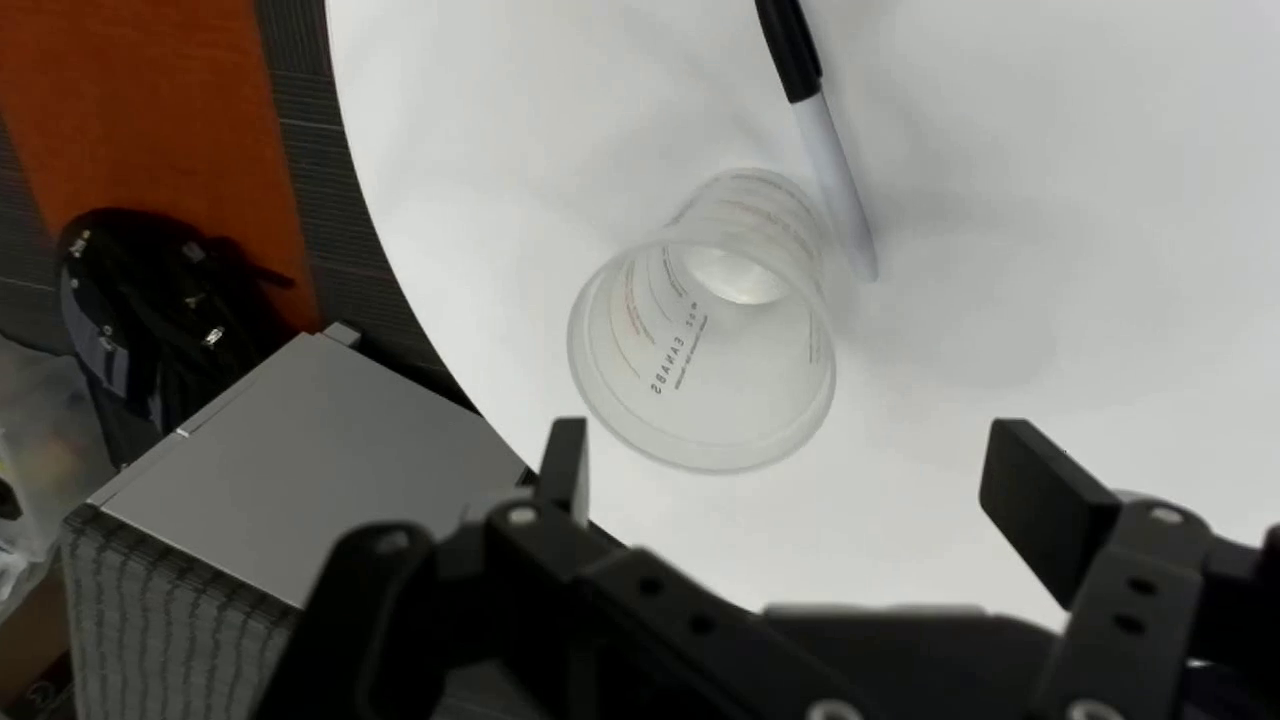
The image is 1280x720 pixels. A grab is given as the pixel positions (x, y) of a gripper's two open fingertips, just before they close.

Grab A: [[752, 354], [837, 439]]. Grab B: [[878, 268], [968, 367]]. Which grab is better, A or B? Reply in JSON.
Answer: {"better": "A", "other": "misses"}

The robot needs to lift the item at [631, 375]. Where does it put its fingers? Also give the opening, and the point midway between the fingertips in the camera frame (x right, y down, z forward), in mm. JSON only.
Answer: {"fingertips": [[757, 271], [829, 221]], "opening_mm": 33, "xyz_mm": [54, -42, 270]}

